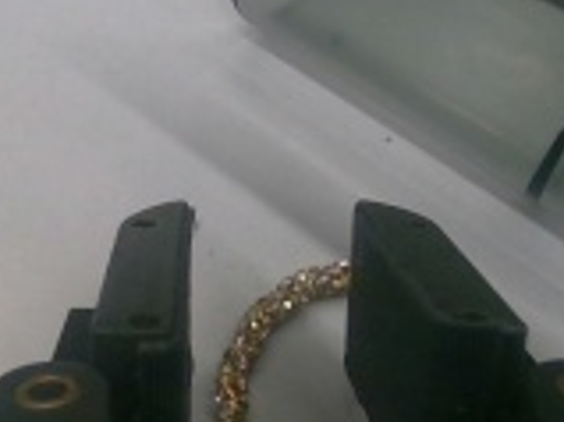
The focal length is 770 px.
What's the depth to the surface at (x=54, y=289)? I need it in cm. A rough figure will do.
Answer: Roughly 12 cm.
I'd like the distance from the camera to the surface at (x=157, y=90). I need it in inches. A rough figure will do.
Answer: About 6 in from the camera.
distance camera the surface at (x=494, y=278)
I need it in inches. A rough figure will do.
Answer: 5 in, roughly.
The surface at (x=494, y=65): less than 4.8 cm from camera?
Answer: No
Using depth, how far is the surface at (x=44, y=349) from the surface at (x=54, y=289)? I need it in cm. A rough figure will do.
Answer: 1 cm
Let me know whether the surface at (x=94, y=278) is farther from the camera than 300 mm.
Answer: No
